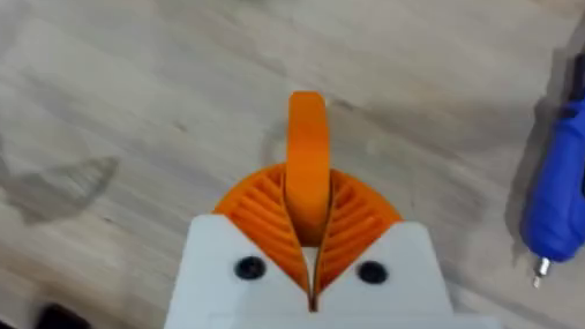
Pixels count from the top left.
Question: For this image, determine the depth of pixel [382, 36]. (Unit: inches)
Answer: It's roughly 14.4 in from the lens.

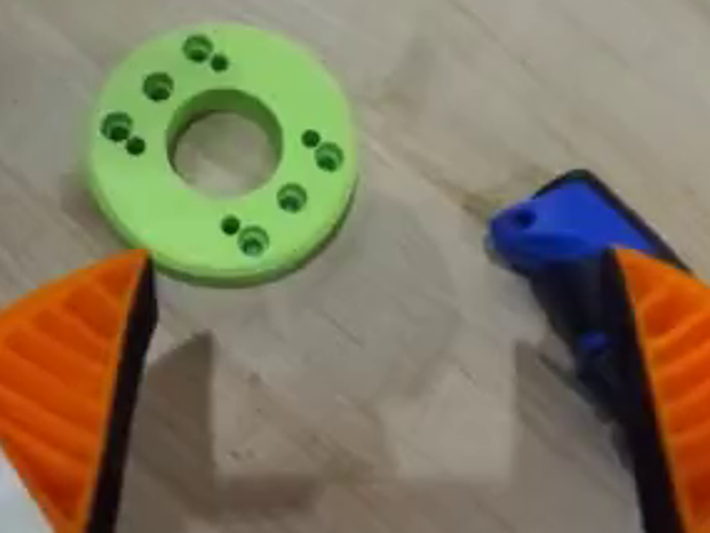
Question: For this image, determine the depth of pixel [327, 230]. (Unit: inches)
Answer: It's roughly 11.8 in from the lens.

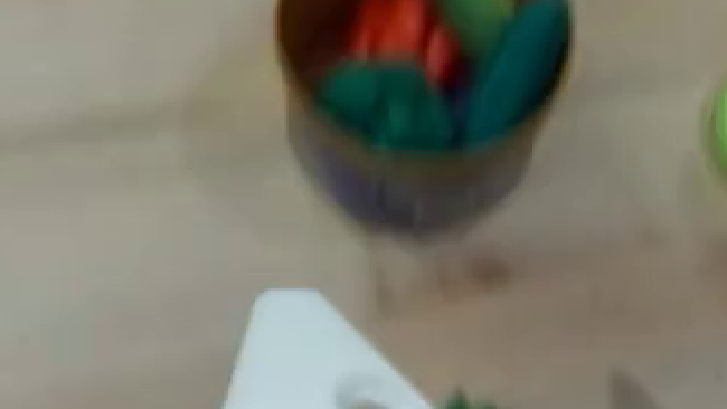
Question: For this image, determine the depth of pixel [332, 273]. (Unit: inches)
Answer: It's roughly 17.1 in from the lens.

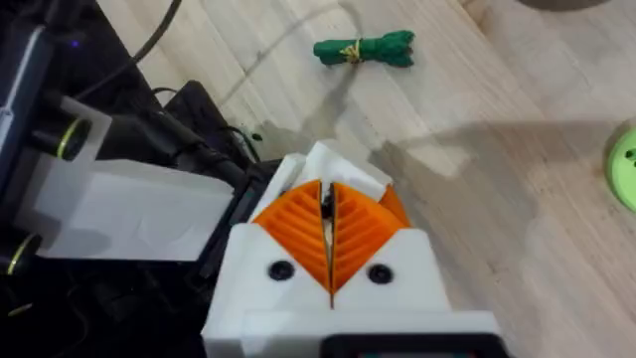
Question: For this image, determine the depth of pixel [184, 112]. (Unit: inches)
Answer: It's roughly 18.4 in from the lens.

